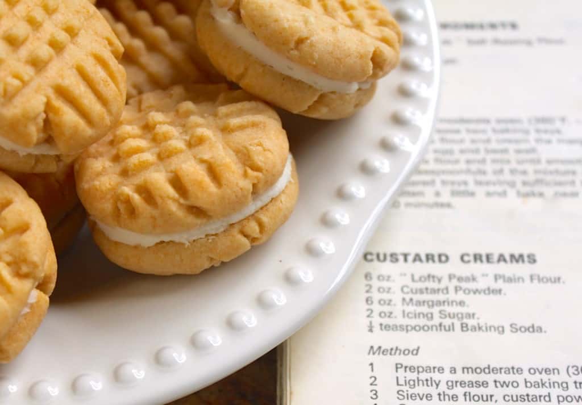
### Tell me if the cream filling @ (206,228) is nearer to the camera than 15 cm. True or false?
false

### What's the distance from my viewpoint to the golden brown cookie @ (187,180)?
23.4 cm

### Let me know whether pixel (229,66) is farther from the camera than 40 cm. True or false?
false

